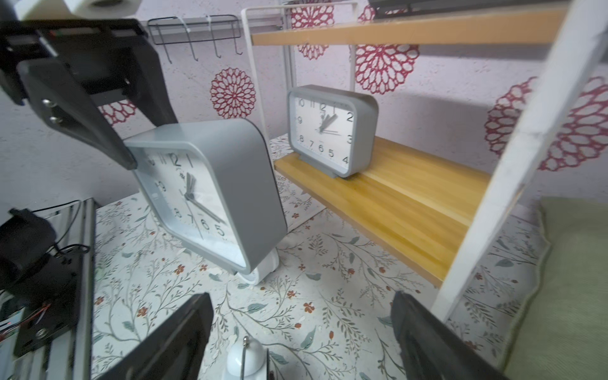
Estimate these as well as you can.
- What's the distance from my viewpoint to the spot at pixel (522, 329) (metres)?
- 0.237 m
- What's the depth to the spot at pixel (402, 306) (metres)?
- 0.092 m
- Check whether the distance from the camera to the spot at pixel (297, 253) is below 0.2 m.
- no
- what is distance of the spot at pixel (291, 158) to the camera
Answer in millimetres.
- 374 mm
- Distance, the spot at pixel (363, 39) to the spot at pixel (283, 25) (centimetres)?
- 75.8 cm
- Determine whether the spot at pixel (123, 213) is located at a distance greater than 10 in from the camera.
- yes
